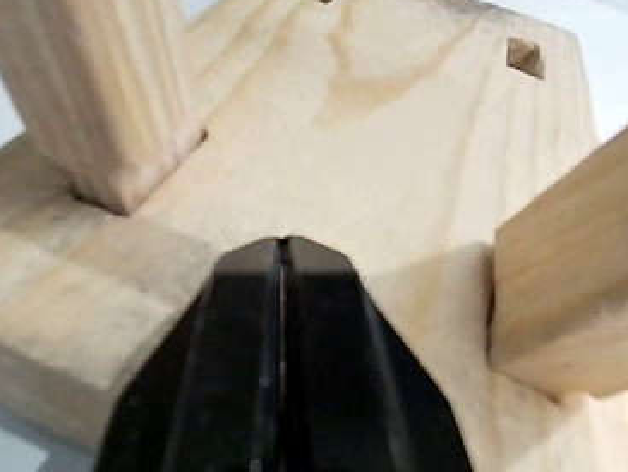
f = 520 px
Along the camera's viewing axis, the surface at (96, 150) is 0.089 m out.
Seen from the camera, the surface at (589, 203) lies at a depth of 0.100 m.
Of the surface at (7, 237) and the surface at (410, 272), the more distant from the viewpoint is the surface at (410, 272).
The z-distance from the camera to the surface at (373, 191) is 0.131 m.
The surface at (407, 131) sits 0.154 m from the camera.
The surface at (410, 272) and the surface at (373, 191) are 0.026 m apart.
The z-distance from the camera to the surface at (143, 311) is 0.088 m.
